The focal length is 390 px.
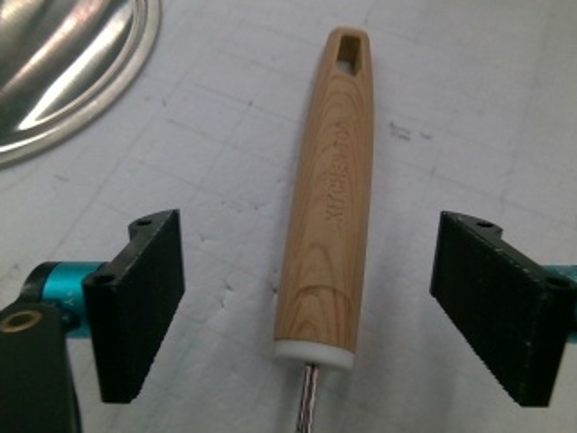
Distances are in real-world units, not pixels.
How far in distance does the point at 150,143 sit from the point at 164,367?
0.08 meters

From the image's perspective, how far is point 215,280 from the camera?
121mm

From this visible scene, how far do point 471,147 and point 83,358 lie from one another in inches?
5.54

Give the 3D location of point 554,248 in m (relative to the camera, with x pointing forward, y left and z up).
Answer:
(0.129, -0.085, -0.010)

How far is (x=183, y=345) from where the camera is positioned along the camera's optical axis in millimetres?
112

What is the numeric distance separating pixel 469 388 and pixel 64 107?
0.17 metres

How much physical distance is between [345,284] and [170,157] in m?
0.08

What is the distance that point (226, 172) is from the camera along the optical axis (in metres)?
0.14

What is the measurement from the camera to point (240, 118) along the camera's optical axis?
14.7cm

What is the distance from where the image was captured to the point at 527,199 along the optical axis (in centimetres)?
13.6

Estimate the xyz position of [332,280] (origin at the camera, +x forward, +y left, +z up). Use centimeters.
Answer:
(10.1, -1.1, -1.6)

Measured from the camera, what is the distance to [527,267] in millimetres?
70

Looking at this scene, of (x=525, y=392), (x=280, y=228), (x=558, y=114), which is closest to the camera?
(x=525, y=392)

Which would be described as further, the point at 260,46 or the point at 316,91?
the point at 260,46

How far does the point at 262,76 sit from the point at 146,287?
10.7 centimetres

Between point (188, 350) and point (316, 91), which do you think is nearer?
point (188, 350)

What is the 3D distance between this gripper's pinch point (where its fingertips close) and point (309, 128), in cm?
3.9

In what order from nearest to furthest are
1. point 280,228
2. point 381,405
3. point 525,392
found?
point 525,392, point 381,405, point 280,228

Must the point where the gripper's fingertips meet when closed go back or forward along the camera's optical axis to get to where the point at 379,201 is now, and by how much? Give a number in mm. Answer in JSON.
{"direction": "forward", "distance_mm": 20}

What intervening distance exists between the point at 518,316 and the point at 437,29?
0.461ft

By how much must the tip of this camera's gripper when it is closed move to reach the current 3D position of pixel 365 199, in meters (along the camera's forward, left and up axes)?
(0.003, -0.018, 0.012)

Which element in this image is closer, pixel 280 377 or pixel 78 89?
pixel 280 377

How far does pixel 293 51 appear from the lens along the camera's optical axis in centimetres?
16.2

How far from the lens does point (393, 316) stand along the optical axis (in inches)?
4.64

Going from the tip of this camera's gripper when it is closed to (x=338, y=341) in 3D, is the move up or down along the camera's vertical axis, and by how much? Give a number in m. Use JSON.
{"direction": "down", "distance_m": 0.023}

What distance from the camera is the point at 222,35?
0.17 m

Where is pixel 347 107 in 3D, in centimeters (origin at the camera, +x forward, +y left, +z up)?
(12.9, -1.9, 3.6)
